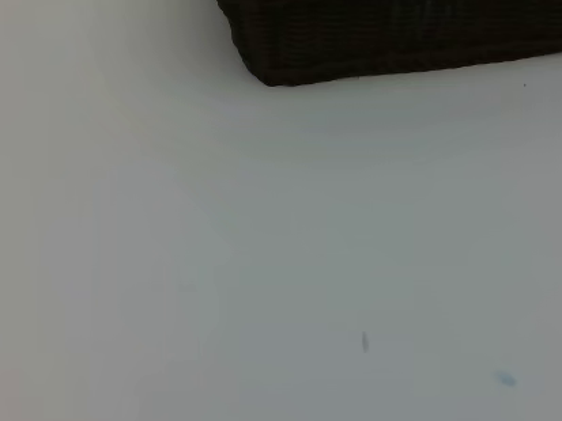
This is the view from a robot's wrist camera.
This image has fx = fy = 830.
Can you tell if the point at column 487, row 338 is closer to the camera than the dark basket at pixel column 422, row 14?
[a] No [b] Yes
b
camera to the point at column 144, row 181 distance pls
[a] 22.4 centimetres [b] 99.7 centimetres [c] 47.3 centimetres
c
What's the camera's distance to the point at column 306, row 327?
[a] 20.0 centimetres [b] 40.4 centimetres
b
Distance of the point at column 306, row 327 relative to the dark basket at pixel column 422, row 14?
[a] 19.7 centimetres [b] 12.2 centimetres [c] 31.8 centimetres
a
